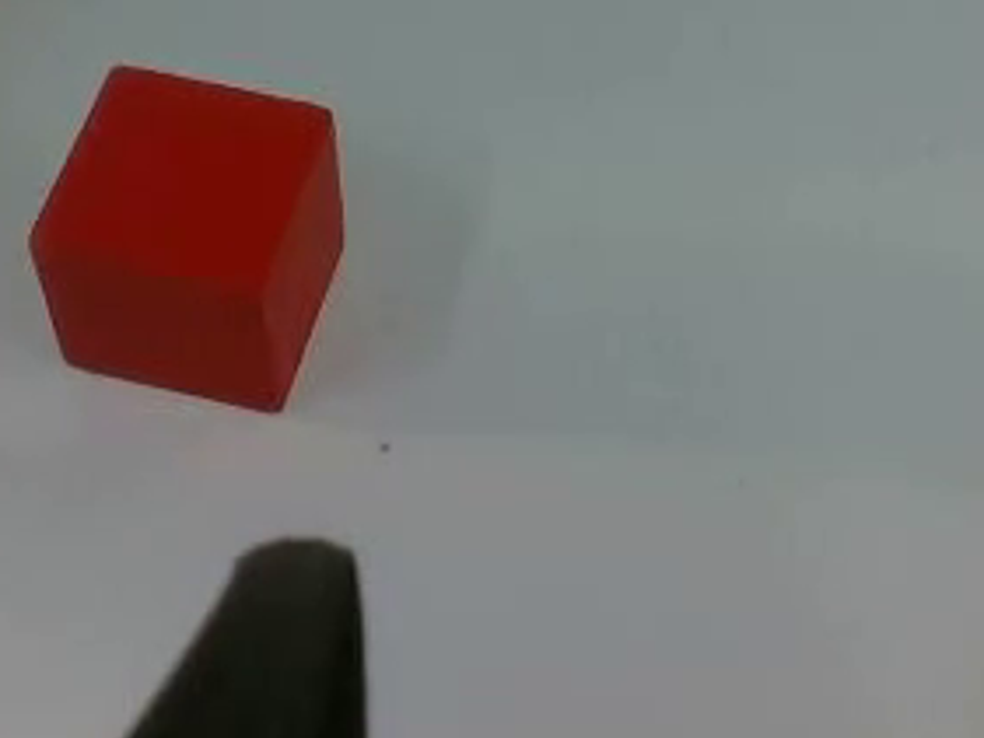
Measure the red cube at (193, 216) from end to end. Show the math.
True size ≈ 6.6 cm
Edge pixels: (152, 387), (225, 84)
Apparent size = sqrt((225 - 152)^2 + (387 - 84)^2) = 312 px
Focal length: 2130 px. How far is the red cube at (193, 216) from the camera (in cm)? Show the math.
Depth = focal length * true size / apparent size = 2130 * 6.6 / 312 = 45.1 cm
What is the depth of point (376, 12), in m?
0.525
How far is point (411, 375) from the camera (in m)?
0.457
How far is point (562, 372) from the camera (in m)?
0.458
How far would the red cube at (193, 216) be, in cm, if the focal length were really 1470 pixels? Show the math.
Depth = focal length * true size / apparent size = 1470 * 6.6 / 312 = 31.1 cm
